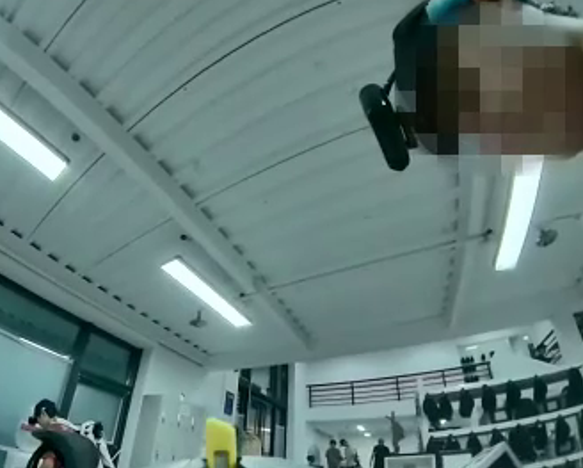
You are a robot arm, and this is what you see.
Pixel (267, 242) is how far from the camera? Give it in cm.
It's 238.8 centimetres away.
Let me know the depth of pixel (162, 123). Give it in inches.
It's about 63.0 inches away.
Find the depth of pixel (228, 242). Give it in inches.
91.7 inches or so.
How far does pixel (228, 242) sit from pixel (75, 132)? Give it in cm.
146.5 centimetres or so.
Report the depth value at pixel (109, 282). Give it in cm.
Estimated at 260.6 centimetres.
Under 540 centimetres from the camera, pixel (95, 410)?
Yes.
